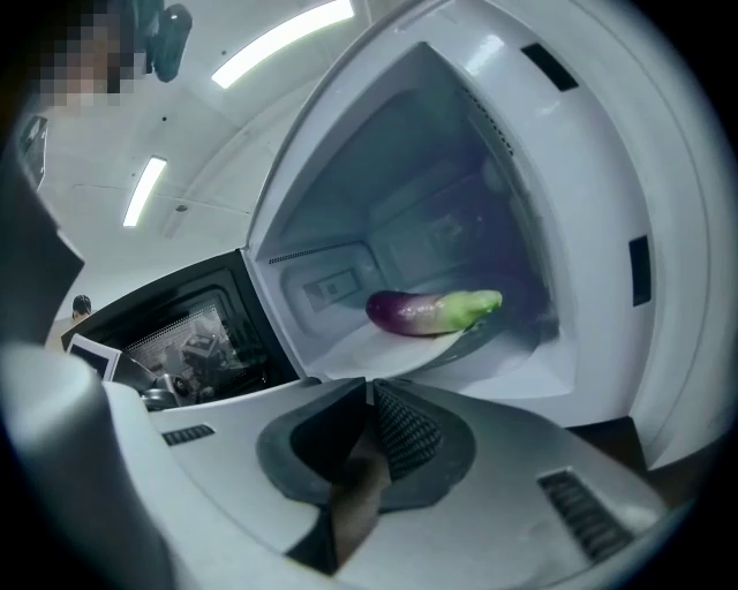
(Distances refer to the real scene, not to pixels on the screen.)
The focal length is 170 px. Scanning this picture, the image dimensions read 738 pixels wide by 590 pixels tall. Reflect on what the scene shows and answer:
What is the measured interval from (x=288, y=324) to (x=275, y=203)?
164 millimetres

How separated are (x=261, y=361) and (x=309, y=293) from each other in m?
0.137

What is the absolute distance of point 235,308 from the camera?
20.8 cm

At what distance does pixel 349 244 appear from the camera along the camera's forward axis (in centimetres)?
36.0

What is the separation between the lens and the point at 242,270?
216 millimetres

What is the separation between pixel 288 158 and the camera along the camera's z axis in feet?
0.346

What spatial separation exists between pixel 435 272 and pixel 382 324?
21.6 cm

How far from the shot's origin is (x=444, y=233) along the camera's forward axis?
298 millimetres

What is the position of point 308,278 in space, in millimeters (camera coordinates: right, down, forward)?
(-109, -24, 297)

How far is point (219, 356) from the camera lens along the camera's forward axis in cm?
19.1

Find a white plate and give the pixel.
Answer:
(379,357)

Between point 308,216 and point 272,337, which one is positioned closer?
point 308,216

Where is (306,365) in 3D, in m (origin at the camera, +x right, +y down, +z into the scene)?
(-0.094, 0.108, 0.235)

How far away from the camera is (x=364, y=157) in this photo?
0.386 feet

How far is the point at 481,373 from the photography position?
0.098 meters

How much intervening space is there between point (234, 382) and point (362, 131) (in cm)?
31.4

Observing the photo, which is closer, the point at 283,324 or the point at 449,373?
the point at 449,373

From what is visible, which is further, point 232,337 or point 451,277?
point 451,277
